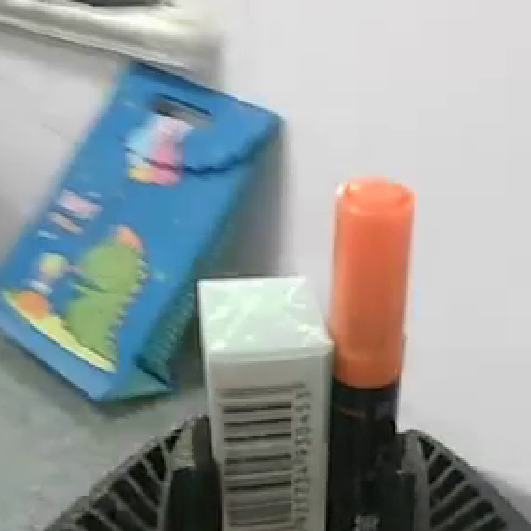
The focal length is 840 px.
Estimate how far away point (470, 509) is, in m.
0.10
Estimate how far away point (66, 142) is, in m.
0.88
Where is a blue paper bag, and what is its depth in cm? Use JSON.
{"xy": [133, 259], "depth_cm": 69.4}
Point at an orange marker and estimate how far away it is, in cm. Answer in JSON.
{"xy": [364, 345], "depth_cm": 11.2}
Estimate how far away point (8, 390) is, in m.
0.68
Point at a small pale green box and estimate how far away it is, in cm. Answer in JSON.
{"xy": [263, 427], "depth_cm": 11.6}
